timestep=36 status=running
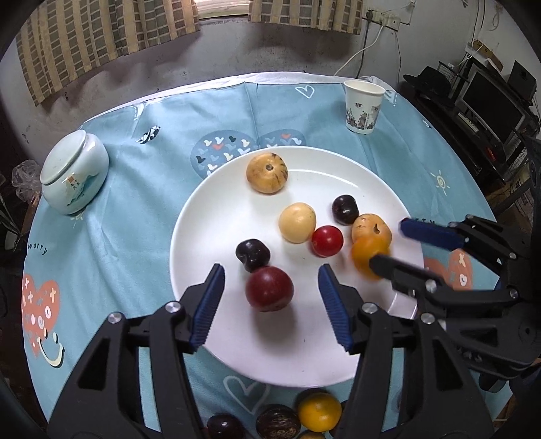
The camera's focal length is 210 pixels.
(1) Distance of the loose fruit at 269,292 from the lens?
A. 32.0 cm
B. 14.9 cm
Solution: B
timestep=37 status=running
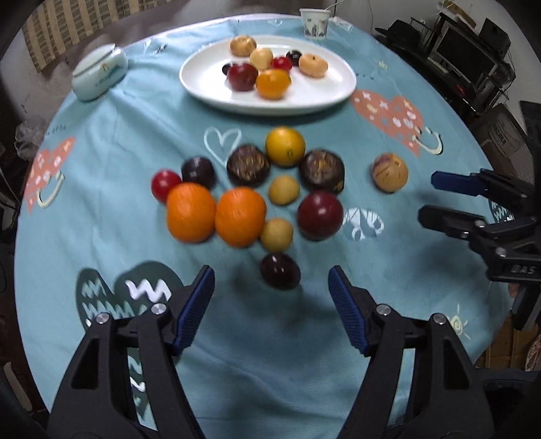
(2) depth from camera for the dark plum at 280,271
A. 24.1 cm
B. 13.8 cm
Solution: B
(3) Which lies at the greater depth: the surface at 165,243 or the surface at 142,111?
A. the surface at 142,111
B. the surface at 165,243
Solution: A
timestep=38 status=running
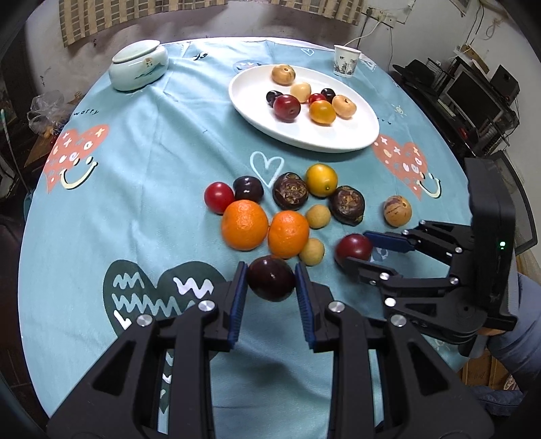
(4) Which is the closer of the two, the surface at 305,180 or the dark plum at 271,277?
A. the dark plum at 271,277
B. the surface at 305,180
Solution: A
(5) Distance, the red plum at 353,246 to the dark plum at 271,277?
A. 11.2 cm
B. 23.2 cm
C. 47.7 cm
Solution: A
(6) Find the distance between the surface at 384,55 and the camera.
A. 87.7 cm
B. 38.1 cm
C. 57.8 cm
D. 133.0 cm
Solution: A
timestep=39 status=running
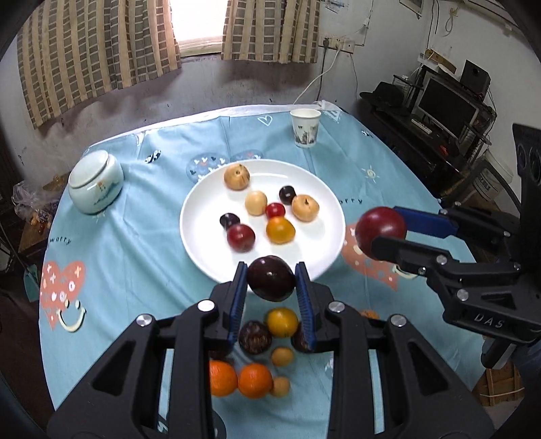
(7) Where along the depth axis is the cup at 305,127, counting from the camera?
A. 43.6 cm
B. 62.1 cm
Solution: A
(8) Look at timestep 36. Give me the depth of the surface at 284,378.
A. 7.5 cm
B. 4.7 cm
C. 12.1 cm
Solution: C
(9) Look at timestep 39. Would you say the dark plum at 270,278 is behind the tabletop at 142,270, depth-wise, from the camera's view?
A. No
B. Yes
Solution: A
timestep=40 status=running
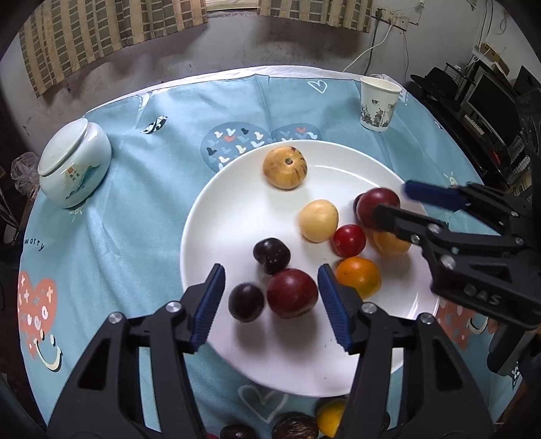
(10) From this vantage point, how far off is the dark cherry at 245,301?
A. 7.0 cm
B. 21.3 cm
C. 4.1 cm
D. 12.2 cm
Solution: D
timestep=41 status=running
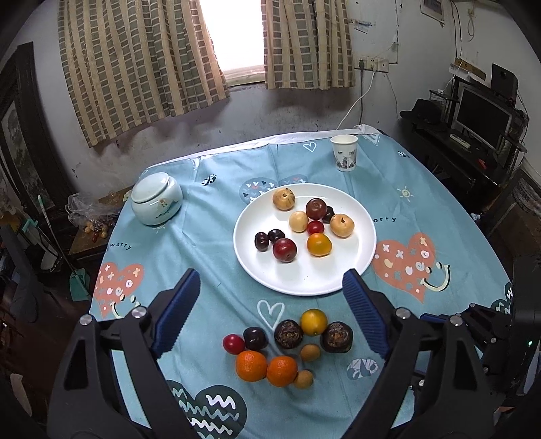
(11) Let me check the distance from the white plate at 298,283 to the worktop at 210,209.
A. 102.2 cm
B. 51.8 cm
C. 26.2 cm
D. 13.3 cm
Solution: C
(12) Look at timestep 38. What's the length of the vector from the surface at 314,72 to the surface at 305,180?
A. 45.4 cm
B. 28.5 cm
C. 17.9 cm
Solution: B
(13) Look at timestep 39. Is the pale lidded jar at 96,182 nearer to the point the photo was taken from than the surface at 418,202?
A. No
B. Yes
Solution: B
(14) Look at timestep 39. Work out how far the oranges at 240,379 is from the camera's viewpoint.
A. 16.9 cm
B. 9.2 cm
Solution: A
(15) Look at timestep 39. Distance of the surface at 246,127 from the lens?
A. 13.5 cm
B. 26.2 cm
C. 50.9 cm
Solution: C
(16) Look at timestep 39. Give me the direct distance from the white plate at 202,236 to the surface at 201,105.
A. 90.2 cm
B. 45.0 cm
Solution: A
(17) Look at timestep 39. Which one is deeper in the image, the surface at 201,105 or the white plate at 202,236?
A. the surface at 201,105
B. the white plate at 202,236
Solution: A
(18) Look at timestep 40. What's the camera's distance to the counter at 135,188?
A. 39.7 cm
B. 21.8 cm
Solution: B
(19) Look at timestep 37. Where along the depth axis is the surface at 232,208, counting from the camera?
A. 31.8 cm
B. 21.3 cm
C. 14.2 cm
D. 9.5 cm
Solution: C
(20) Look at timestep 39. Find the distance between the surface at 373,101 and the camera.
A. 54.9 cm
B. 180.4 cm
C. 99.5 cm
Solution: C
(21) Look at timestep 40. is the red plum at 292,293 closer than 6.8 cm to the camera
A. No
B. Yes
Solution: A
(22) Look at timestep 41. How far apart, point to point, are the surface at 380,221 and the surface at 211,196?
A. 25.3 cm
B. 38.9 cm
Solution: B
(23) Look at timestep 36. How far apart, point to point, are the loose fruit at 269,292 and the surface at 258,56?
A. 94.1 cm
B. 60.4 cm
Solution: A
